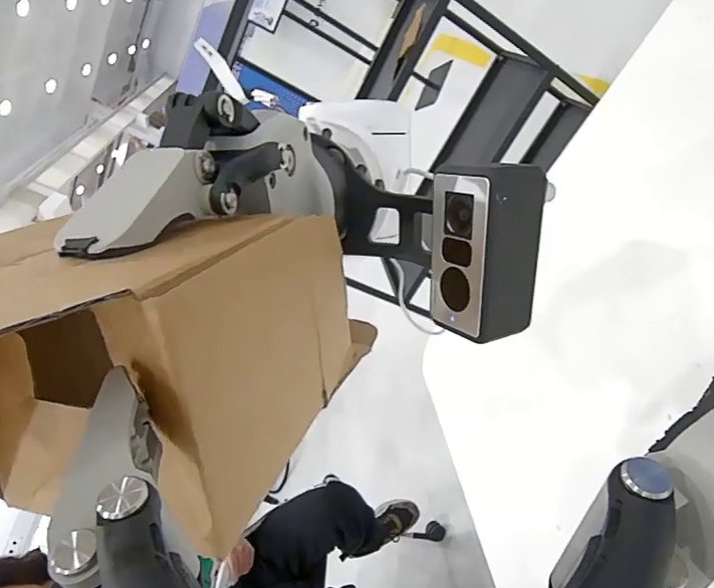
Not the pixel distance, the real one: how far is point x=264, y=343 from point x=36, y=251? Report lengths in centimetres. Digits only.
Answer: 6.4
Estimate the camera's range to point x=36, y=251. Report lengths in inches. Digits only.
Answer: 5.4
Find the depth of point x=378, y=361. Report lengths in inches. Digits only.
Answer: 99.8
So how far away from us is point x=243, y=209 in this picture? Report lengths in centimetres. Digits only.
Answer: 17.9
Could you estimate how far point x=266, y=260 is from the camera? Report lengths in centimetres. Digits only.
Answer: 14.9
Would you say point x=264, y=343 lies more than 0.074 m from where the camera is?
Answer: Yes.
